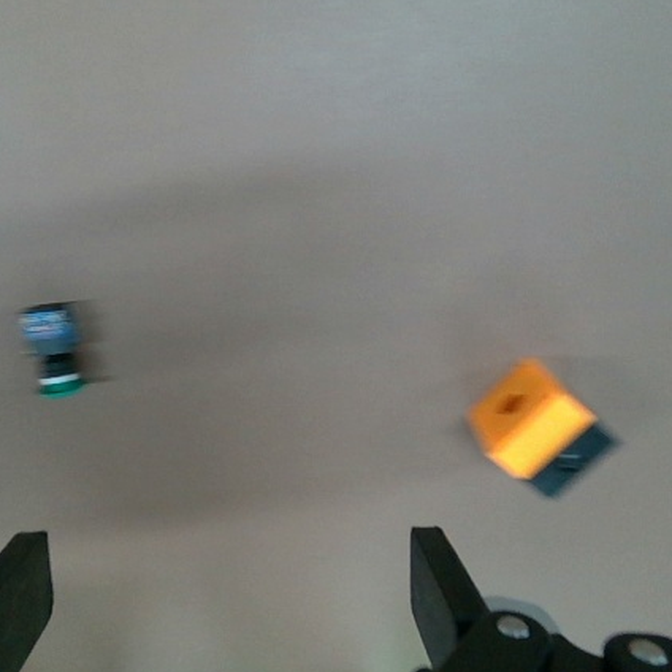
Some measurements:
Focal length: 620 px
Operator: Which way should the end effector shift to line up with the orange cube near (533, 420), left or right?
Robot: Easy: right.
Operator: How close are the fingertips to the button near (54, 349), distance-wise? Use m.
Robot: The fingertips are 0.391m from the button near (54, 349).
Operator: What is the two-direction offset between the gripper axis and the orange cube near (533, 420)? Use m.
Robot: The gripper should go 0.211m to the right and 0.053m down.
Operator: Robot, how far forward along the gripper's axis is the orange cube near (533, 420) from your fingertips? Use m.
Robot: The orange cube near (533, 420) is 0.290m ahead.
